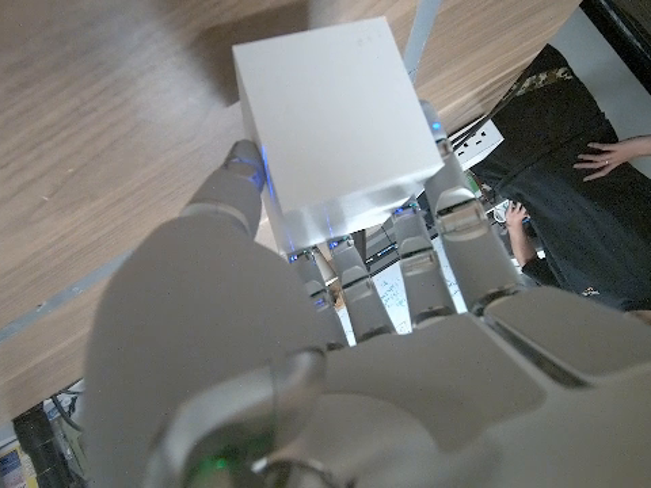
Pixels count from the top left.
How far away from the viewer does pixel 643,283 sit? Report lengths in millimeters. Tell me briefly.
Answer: Roughly 1041 millimetres.
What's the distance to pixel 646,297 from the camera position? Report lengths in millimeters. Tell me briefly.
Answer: Around 1046 millimetres.
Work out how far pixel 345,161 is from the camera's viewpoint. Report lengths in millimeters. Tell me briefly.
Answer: 108 millimetres or so.
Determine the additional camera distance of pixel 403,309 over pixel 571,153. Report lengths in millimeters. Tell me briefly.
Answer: Around 800 millimetres deeper.
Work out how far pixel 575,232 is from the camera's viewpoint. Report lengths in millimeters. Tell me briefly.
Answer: About 1146 millimetres.
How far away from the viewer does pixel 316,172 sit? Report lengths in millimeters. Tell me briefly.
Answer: It's 105 millimetres away.
